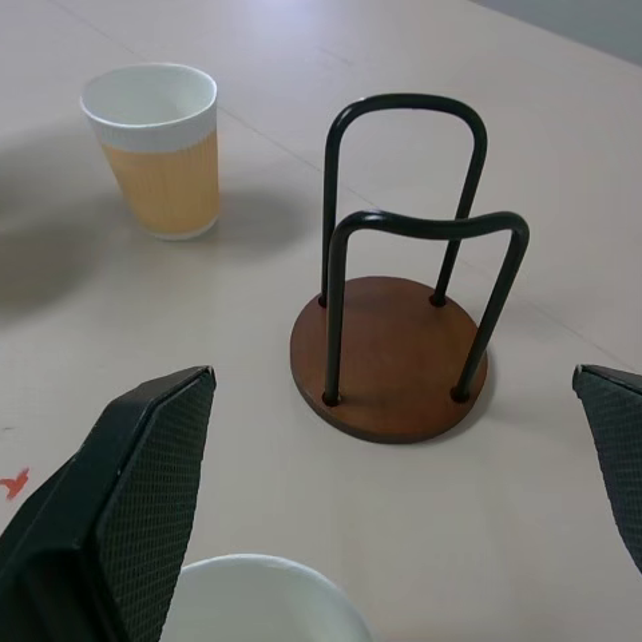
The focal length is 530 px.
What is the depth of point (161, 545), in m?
0.072
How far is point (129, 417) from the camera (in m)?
0.072
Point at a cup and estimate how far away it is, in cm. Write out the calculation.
Location: (150, 113)
Opposite edges: (147, 65), (151, 233)
Apparent size = sqrt((151 - 147)**2 + (233 - 65)**2) = 168 px
Physical size ~ 9.9 cm
Distance from the camera = focal length * physical size / apparent size = 530 * 9.9 / 168 = 31.2 cm
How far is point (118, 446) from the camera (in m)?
0.067
